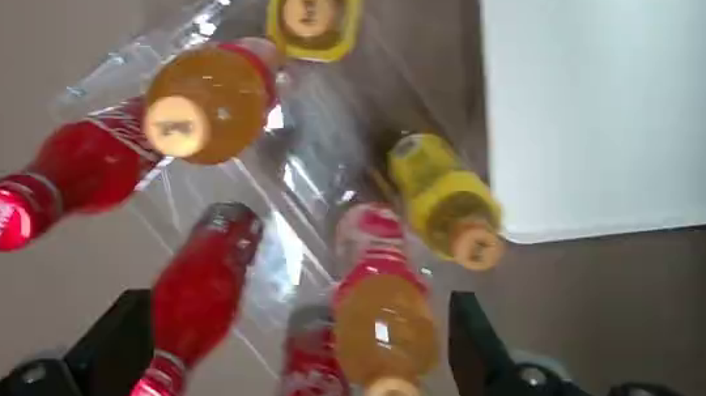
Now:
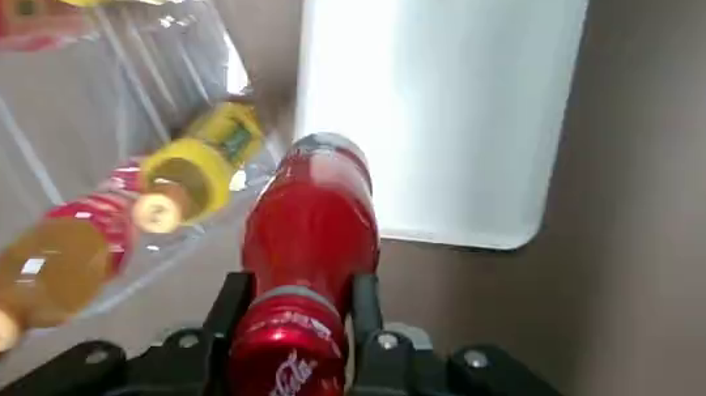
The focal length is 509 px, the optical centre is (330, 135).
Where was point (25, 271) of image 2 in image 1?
[378, 336]
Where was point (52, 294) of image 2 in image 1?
[415, 354]
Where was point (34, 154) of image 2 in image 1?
hidden
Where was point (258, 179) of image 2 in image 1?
hidden
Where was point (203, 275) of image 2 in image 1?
hidden
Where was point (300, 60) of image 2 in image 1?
[483, 79]
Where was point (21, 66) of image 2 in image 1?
hidden
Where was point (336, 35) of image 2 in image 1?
[518, 47]
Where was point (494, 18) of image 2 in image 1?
out of view
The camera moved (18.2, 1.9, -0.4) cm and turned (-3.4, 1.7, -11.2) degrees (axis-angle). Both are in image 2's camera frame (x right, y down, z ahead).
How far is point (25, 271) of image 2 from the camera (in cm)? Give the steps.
In image 1: (378, 336)
Lens distortion: small
Without the rotation = (378, 336) rotated by (3.4, -1.7, 11.2) degrees = (326, 306)
Disparity in x = 326 − 25 = 301 px
Pixels from centre = 326 − 330 = -4 px
Depth = (focal length × move right − pixels from centre × move ahead) / disparity = (509 × 18.2 − (-4) × (-0.4)) / 301 = (9263.8 − 1.6) / 301 = 9262.2 / 301 = 30.8 cm
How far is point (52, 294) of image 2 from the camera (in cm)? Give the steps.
In image 1: (415, 354)
Lens distortion: small
Without the rotation = (415, 354) rotated by (3.4, -1.7, 11.2) degrees = (358, 329)
Disparity in x = 358 − 52 = 306 px
Pixels from centre = 358 − 330 = 28 px
Depth = (focal length × move right − pixels from centre × move ahead) / disparity = (509 × 18.2 − 28 × (-0.4)) / 306 = (9263.8 − (-11.2)) / 306 = 9275 / 306 = 30.3 cm
